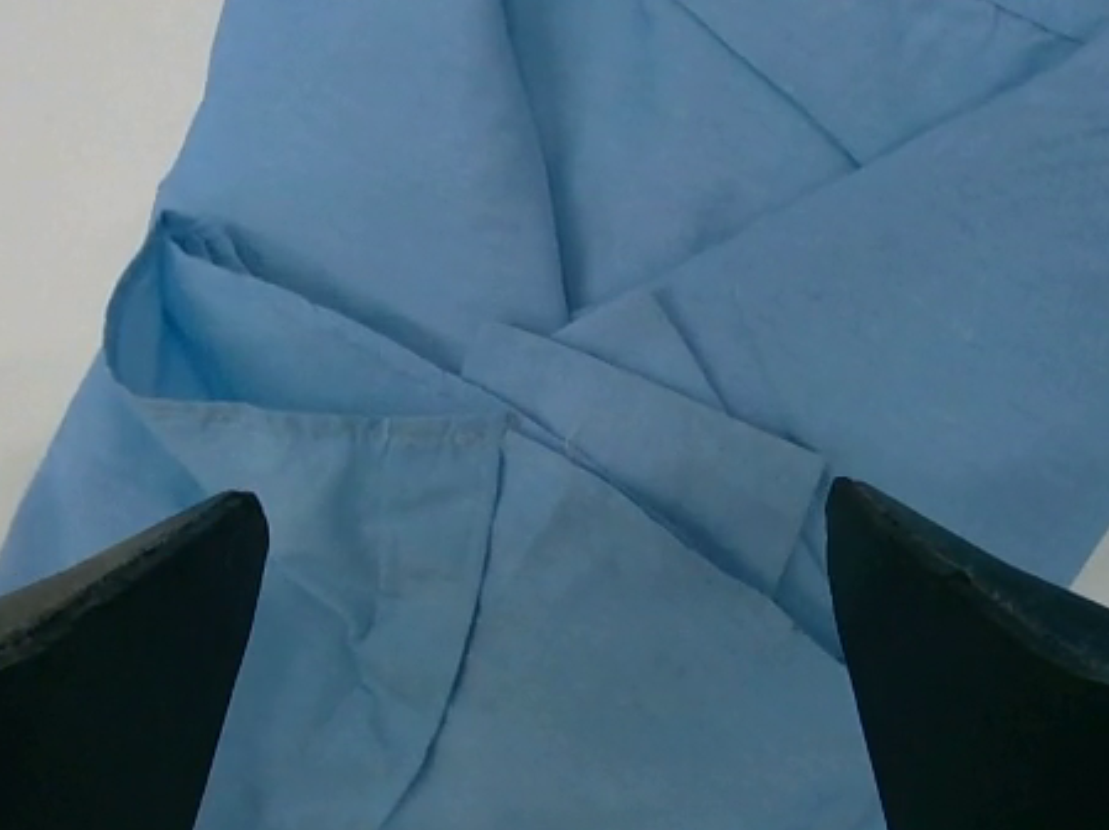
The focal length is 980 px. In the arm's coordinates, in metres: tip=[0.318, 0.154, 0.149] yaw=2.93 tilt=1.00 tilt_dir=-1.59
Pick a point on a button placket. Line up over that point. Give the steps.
Button placket: at (596, 403)
Spot straight below the gripper: (686, 494)
Error right in the image ≈ -0.024 m
Error up in the image ≈ 0.025 m
Image right, in the arm's axes = (cos(yaw), sin(yaw)) = (cos(2.93), sin(2.93)) = (-0.978, 0.210)
Image up, in the arm's axes = (-sin(yaw), cos(yaw)) = (-0.210, -0.978)
Move = error right * image right + error up * image up = -0.024 * (-0.978, 0.210) + 0.025 * (-0.210, -0.978) = (0.018, -0.029) m
New position = tip + move = (0.318, 0.154) + (0.018, -0.029) = (0.336, 0.125) m
Distance to move = sqrt(0.018^2 + (-0.029)^2) = 0.034 m
Lined up already (within 0.02 m)? 0.034 >= 0.02, so no
